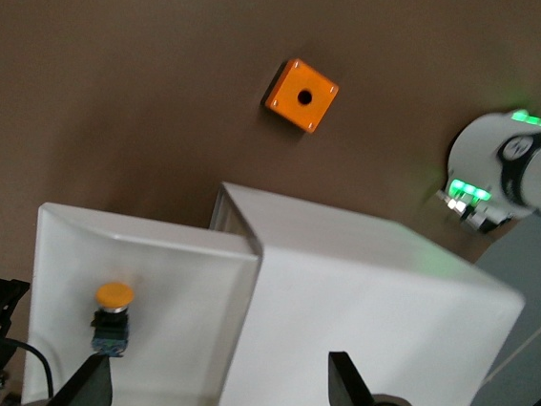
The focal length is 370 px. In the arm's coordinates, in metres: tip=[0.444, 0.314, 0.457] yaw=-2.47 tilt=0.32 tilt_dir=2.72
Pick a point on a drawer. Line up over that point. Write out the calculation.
Drawer: pixel (62, 281)
Where the gripper would land: (189, 150)
Offset right in the picture ~ -0.147 m
Offset up in the picture ~ -0.089 m
Picture right, in the arm's axes = (cos(yaw), sin(yaw)) = (cos(-2.47), sin(-2.47)) = (-0.783, -0.622)
Picture up, in the arm's axes = (-sin(yaw), cos(yaw)) = (0.622, -0.783)
Move = offset right * picture right + offset up * picture up = -0.147 * (-0.783, -0.622) + (-0.089) * (0.622, -0.783) = (0.060, 0.161) m
New position = tip + move = (0.444, 0.314) + (0.060, 0.161) = (0.504, 0.475) m
Distance to move = sqrt(0.060**2 + 0.161**2) = 0.172 m
Lined up before moving (within 0.02 m)? 0.172 >= 0.02, so no
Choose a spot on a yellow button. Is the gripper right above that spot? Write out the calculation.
Yellow button: pixel (114, 314)
Where the gripper would land: (189, 150)
Offset right in the picture ~ -0.095 m
Offset up in the picture ~ -0.121 m
Picture right, in the arm's axes = (cos(yaw), sin(yaw)) = (cos(-2.47), sin(-2.47)) = (-0.783, -0.622)
Picture up, in the arm's axes = (-sin(yaw), cos(yaw)) = (0.622, -0.783)
Move = offset right * picture right + offset up * picture up = -0.095 * (-0.783, -0.622) + (-0.121) * (0.622, -0.783) = (-0.001, 0.154) m
New position = tip + move = (0.444, 0.314) + (-0.001, 0.154) = (0.443, 0.468) m
Distance to move = sqrt((-0.001)**2 + 0.154**2) = 0.154 m
Lined up (within 0.02 m)? 0.154 >= 0.02, so no
